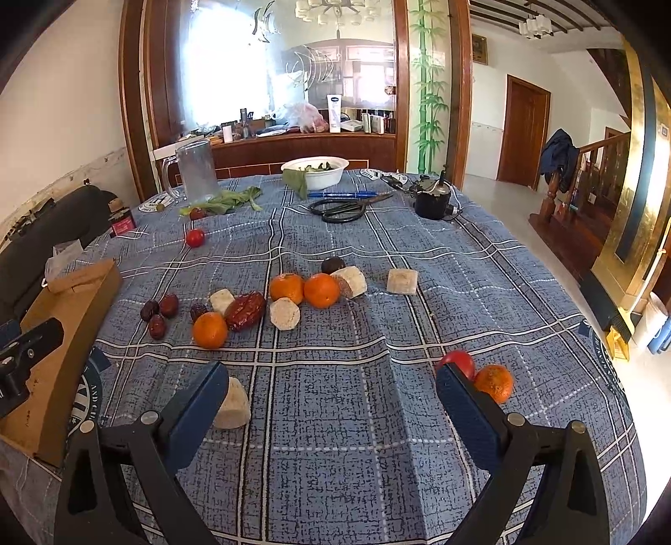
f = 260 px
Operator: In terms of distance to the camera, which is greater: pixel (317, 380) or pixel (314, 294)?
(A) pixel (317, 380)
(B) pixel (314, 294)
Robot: B
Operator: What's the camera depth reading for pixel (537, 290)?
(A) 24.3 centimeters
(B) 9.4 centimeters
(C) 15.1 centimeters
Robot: A
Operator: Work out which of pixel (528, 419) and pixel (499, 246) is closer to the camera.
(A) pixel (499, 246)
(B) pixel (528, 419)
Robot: B
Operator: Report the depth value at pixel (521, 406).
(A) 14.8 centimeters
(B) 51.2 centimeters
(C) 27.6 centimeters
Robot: A
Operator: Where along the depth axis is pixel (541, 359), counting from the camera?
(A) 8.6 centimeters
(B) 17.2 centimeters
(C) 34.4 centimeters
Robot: B
